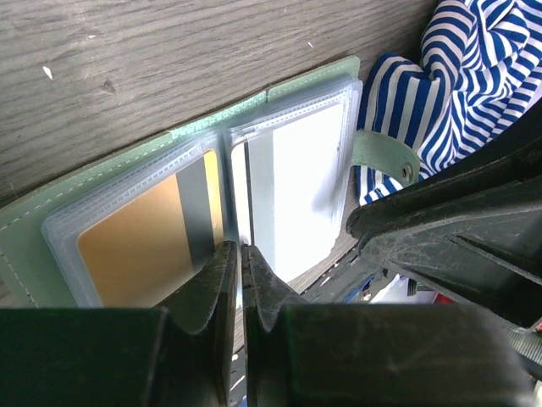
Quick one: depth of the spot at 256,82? about 13.2 cm
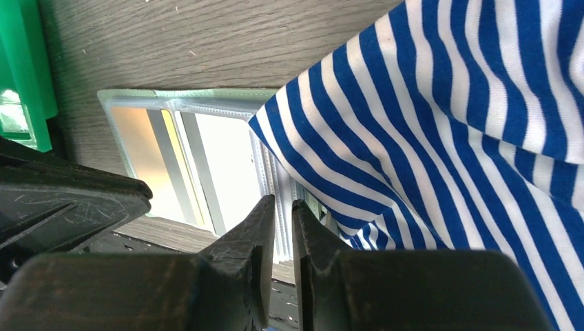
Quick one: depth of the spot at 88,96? about 21.8 cm
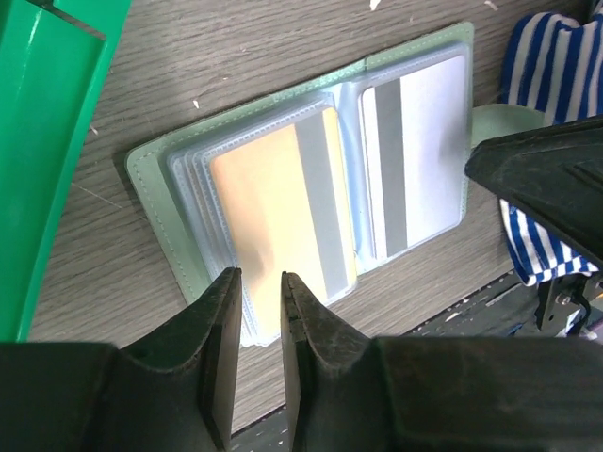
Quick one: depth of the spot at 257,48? about 14.0 cm
